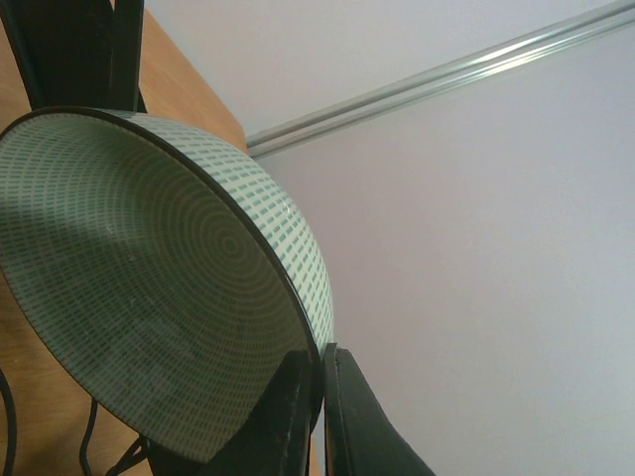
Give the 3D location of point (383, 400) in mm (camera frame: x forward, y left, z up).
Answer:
(489, -87, -208)

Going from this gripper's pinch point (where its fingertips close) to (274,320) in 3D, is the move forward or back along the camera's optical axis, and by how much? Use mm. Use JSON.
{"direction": "forward", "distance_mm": 40}

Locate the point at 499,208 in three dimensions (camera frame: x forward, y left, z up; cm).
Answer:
(51.7, -24.6, 3.5)

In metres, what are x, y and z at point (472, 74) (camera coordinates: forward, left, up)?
(0.561, -0.229, 0.232)

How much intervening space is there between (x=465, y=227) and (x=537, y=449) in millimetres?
272

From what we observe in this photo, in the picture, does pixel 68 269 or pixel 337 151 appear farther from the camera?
pixel 337 151

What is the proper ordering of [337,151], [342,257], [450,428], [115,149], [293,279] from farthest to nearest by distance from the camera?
[337,151] → [342,257] → [450,428] → [115,149] → [293,279]

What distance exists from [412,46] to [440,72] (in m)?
0.079

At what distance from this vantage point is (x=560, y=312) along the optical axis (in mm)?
469

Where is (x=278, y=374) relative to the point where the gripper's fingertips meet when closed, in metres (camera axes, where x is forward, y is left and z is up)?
(-0.018, 0.008, 0.006)

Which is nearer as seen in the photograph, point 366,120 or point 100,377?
point 100,377

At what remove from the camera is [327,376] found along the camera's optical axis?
0.076 m

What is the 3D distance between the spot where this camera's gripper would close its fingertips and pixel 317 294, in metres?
0.019

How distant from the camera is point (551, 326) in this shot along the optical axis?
46.8 cm

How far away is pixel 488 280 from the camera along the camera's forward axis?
0.497 metres

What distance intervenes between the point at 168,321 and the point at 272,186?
0.082 m

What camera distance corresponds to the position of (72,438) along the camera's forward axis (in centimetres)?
16.2

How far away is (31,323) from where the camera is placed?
0.132 m

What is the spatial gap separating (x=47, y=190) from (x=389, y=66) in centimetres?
50.2

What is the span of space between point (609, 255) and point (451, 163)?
0.223m

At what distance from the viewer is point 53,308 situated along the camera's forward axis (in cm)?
13.6

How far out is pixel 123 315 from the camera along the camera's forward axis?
0.492 ft

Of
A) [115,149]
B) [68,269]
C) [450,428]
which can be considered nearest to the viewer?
[115,149]

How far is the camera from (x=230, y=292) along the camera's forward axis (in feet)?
0.485

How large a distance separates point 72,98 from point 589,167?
0.577 meters

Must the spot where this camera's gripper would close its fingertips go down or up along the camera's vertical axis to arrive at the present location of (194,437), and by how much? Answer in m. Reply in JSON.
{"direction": "down", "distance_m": 0.038}

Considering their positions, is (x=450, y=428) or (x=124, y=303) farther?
(x=450, y=428)
